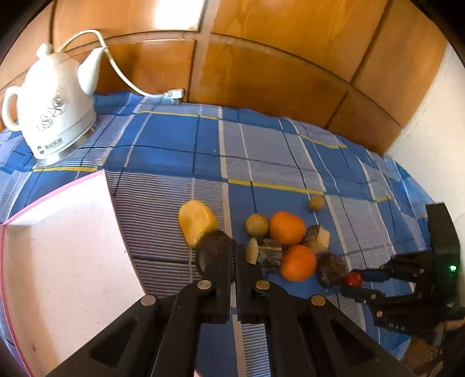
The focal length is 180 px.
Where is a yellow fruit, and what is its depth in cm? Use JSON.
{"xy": [196, 219], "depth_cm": 16.7}
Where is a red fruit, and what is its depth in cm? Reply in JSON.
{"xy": [354, 279], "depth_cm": 17.1}
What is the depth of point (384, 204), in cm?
29.9
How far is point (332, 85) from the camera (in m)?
0.331
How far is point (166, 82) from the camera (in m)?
0.308
